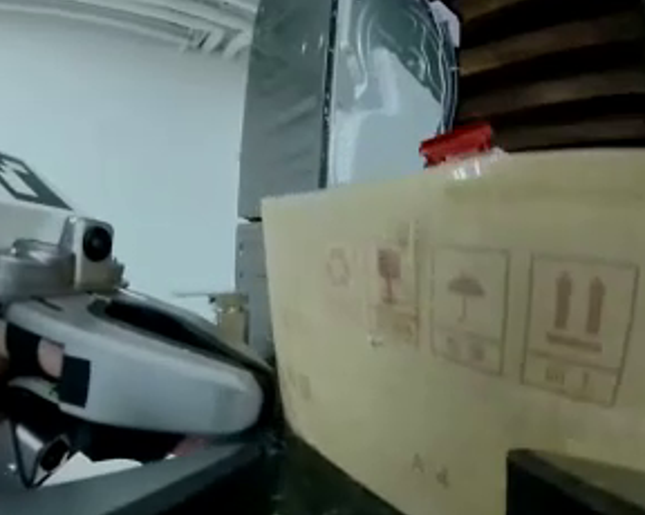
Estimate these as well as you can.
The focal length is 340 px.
From the viewpoint of this photo, the cardboard box at pixel [630, 328] is 108 millimetres away.
Along the camera's viewing axis, the surface at [538, 39] is 1304 millimetres out.
The surface at [428, 323] appears at a camera distance of 203 millimetres.
Seen from the camera, the surface at [218, 245] lies at a depth of 2611 millimetres.
